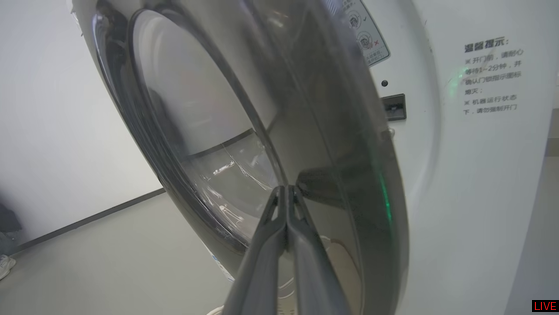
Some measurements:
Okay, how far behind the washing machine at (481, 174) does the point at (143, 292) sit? 21.6 inches
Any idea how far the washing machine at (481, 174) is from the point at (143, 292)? 35.8 inches
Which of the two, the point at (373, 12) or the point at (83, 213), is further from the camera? The point at (83, 213)
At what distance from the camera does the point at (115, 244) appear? 40.6 inches
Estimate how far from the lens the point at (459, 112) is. 5.1 inches
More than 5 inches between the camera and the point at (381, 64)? Yes
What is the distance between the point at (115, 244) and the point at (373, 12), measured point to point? 53.0 inches
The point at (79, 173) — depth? 50.5 inches
